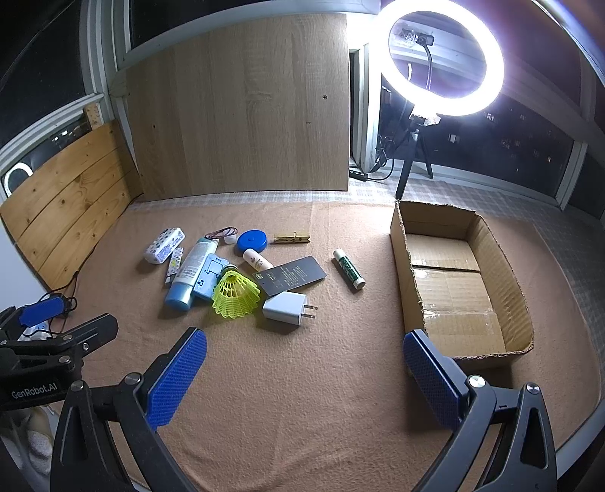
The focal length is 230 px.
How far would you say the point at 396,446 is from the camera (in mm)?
171

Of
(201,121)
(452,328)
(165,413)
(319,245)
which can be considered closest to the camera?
(165,413)

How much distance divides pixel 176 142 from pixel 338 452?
25.50 inches

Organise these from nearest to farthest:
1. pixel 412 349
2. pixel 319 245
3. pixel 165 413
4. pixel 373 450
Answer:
pixel 165 413
pixel 412 349
pixel 373 450
pixel 319 245

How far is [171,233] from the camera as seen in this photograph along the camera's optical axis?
373 mm

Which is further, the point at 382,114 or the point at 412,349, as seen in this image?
the point at 382,114

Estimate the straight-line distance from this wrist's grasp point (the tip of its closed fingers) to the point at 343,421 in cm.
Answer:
15.1

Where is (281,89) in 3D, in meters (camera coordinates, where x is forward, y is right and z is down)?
(0.374, -0.044, -0.345)

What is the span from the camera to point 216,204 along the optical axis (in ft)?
1.62

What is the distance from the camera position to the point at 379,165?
53.1 cm

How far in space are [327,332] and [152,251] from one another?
0.31 metres

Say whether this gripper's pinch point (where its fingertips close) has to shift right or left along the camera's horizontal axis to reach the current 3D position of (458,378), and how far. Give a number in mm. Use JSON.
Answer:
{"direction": "right", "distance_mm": 53}

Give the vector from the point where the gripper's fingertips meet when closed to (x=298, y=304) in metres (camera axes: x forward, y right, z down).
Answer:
(0.148, -0.008, 0.014)

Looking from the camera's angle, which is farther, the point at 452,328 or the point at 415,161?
the point at 415,161

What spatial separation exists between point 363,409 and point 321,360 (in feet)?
0.24

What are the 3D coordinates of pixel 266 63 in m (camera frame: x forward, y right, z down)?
(0.338, -0.074, -0.398)

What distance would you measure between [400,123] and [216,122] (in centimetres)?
40.9

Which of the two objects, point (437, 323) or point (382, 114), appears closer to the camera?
point (437, 323)

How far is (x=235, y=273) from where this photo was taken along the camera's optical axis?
0.30 m

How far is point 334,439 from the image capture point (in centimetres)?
18.5

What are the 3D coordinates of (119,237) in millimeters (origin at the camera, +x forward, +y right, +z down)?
(442, -454, -62)

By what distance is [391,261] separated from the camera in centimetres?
34.5

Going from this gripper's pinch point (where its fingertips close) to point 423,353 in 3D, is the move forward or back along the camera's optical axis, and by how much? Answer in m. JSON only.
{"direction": "back", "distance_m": 0.049}

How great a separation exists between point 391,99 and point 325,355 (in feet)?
1.74

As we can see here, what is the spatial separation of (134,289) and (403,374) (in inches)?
17.00

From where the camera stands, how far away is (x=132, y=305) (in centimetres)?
30.8

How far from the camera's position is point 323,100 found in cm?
38.3
